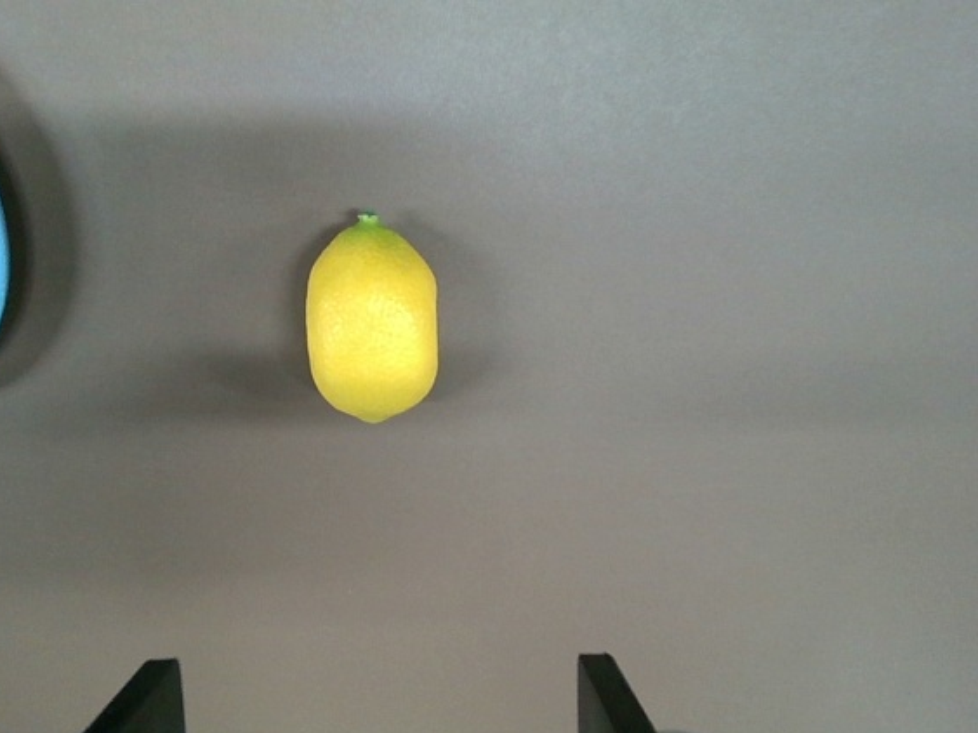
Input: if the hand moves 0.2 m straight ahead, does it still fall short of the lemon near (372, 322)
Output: No
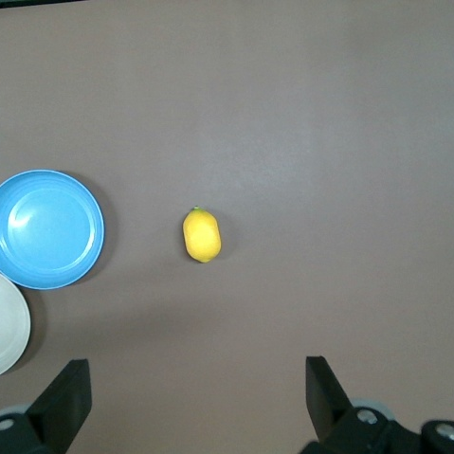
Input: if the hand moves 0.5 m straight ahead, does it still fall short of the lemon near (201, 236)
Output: No
